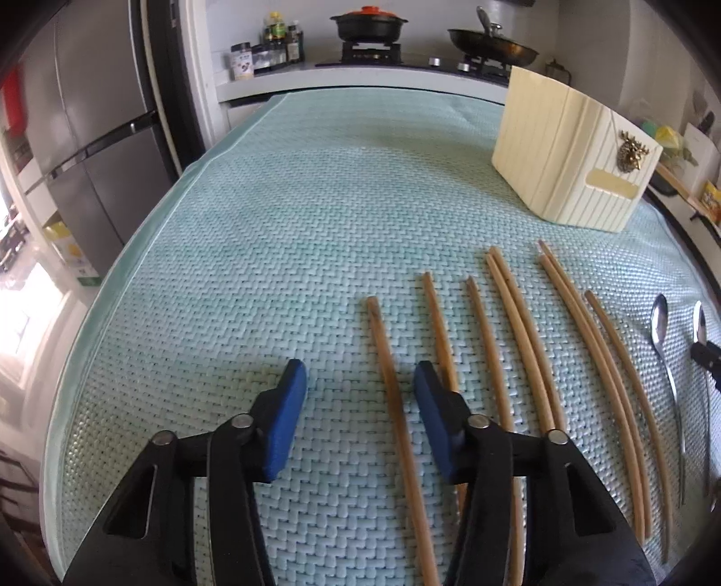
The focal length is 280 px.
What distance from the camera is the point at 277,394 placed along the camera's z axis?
0.300ft

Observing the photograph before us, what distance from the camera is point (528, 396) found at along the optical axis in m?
0.114

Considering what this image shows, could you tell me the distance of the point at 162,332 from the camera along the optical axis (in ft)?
0.450

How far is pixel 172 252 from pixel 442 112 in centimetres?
48.3

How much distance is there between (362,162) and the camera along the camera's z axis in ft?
0.839

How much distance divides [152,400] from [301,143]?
0.306 metres

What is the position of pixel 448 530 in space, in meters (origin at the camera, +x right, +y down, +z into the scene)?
(0.036, 0.094, 0.079)

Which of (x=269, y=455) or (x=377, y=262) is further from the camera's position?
(x=377, y=262)

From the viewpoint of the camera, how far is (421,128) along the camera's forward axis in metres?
0.335

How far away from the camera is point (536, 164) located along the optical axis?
0.188m

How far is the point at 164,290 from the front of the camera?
0.516 ft

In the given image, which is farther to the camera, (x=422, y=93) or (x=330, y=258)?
(x=422, y=93)

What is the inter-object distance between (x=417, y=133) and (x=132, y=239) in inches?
14.06

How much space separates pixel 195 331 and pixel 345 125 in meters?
0.336

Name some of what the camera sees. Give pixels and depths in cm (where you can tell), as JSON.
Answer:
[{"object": "fridge", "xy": [85, 126]}, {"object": "black pot", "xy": [367, 25]}, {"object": "woven green mat", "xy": [280, 235], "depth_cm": 18.6}]

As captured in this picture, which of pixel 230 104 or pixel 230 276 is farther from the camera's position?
pixel 230 104

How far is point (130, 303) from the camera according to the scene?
0.150 meters

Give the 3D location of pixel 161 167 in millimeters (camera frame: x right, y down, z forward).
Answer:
(-577, -384, 597)
